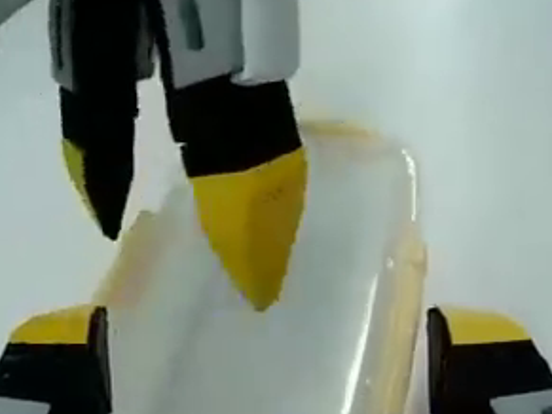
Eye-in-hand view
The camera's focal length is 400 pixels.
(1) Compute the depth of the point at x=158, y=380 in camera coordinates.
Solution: 19.4 cm.
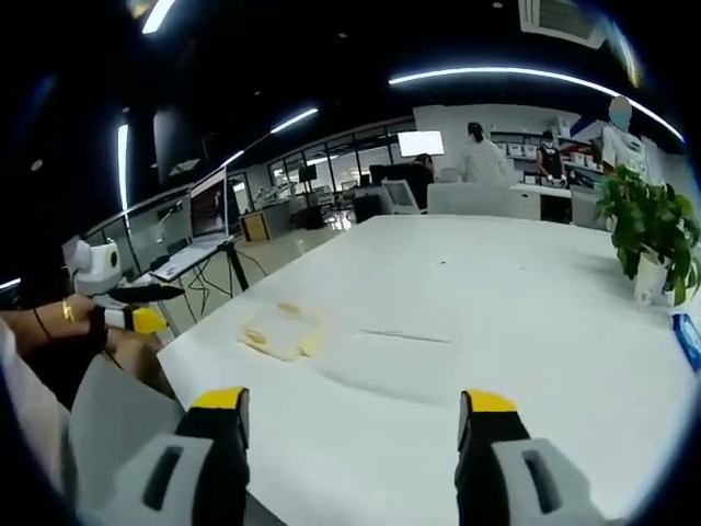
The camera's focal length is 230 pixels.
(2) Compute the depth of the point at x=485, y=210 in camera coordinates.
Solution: 96.9 cm.
